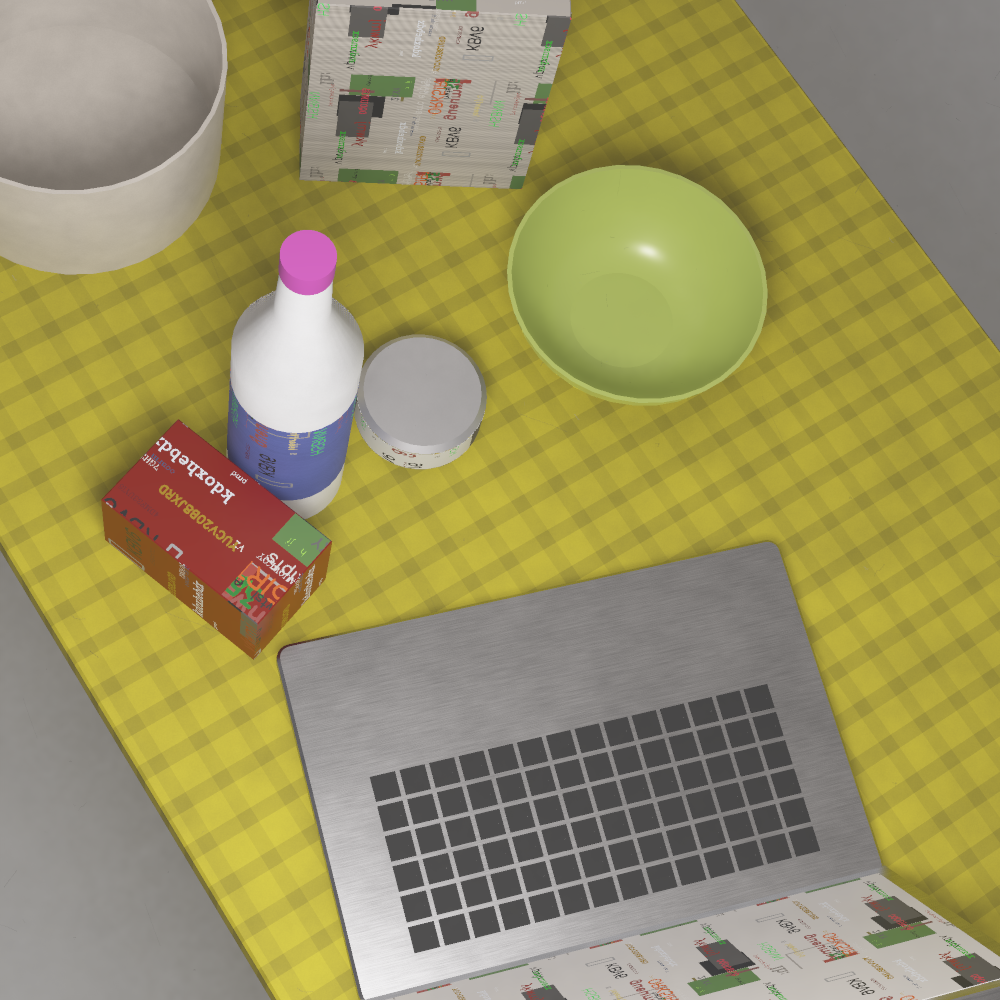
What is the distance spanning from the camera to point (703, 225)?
1485 millimetres

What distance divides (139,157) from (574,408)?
34.2 cm

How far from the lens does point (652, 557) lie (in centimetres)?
143.6

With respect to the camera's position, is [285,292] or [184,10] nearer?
[285,292]

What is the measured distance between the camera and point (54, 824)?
2.112m

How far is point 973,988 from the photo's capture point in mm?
1168

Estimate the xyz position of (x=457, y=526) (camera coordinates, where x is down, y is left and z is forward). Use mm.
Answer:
(17, 28, 1426)

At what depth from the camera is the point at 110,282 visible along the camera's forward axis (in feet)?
4.774

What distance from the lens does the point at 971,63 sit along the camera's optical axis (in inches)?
101.31

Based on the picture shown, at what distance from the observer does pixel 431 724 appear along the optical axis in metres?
1.363

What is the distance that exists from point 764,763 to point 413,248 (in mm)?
422

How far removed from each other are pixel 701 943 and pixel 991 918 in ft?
0.686

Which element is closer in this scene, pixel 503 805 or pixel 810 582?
pixel 503 805

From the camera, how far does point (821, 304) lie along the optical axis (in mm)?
1521

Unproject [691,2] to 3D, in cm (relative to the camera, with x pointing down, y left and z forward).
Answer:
(-36.4, -14.0, 159.7)

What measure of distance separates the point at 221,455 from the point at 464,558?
179 mm

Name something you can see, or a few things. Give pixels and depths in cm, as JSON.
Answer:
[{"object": "laptop", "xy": [609, 802], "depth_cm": 136.0}, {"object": "bottle", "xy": [295, 380], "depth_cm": 122.3}]

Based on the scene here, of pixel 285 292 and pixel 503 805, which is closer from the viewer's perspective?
pixel 285 292
